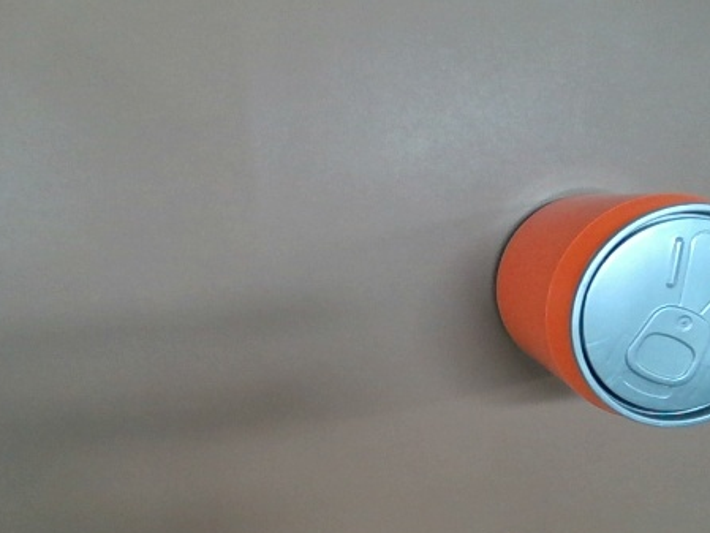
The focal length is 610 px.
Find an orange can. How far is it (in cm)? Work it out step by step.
Pixel: (657, 301)
Endpoints: (647, 195), (647, 423)
Apparent size = 423 - 195 = 228 px
Real size ≈ 16.9 cm
Distance from the camera = focal length × real size / apparent size = 610 × 16.9 / 228 = 45.2 cm
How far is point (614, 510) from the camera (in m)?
0.690
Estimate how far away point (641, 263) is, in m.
0.430
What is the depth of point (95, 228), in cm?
63.4
